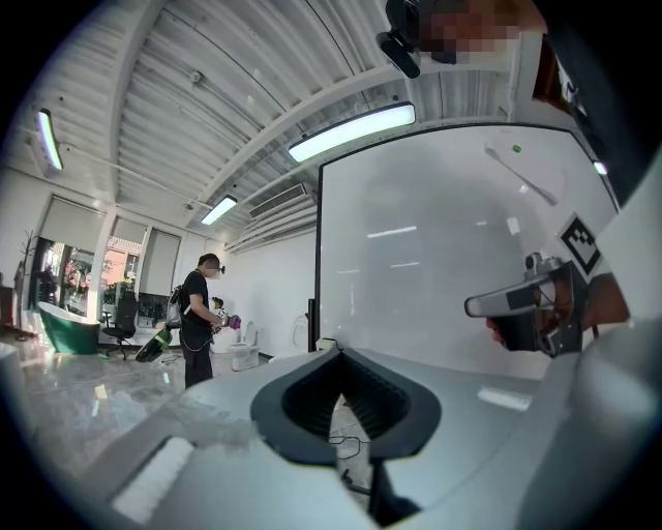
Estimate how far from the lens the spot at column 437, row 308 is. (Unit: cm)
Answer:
33.3 cm
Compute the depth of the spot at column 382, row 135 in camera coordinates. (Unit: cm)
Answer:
134.4 cm
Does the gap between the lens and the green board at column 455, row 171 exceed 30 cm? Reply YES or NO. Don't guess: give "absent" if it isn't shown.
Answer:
absent
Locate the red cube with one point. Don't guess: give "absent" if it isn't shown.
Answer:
absent
